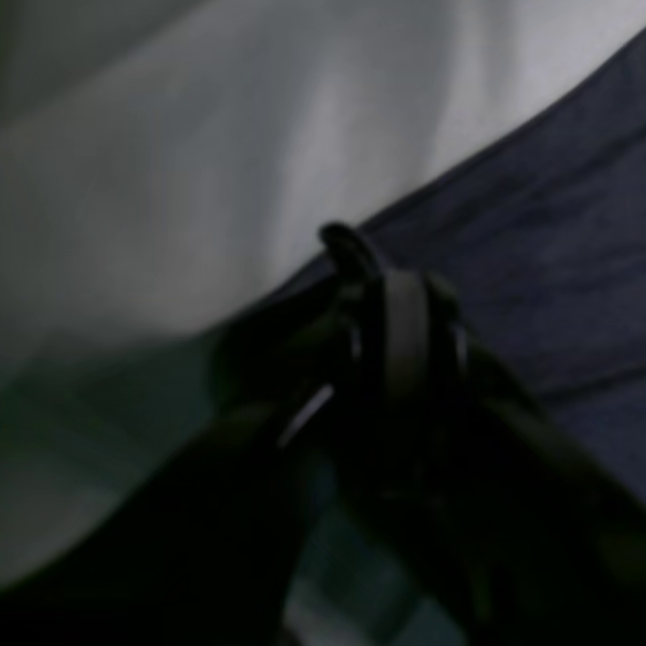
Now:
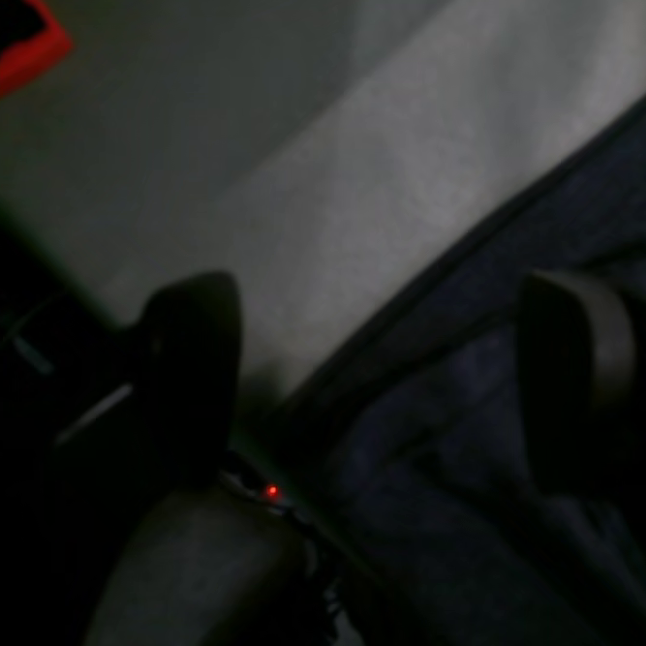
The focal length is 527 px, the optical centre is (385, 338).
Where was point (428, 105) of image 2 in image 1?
[96, 166]
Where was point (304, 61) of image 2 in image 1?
out of view
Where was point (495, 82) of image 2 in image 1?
[174, 147]
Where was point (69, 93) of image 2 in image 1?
out of view
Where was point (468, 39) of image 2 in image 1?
[142, 102]
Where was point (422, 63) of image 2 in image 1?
[88, 123]
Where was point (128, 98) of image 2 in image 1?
out of view
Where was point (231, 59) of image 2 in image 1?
out of view
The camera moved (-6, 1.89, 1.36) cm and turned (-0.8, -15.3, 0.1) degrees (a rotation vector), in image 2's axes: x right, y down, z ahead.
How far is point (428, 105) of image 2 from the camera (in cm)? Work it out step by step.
Same point in image 1: (96, 166)
Lens distortion: small
Without the rotation = (96, 166) rotated by (0.8, 15.3, -0.1) degrees = (258, 176)
Disparity in x = 258 - 428 = -170 px
Pixels from centre = 258 - 385 = -127 px
Depth = (focal length · move right - pixels from centre · move ahead) / disparity = (527 · (-6) - (-127) · 1.36) / (-170) = (-3162 - (-172.72)) / (-170) = -2989.28 / (-170) = 17.6 cm
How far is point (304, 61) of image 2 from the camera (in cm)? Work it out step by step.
Same point in image 1: out of view, so can't triangulate
Estimated depth ≈ 16.3 cm
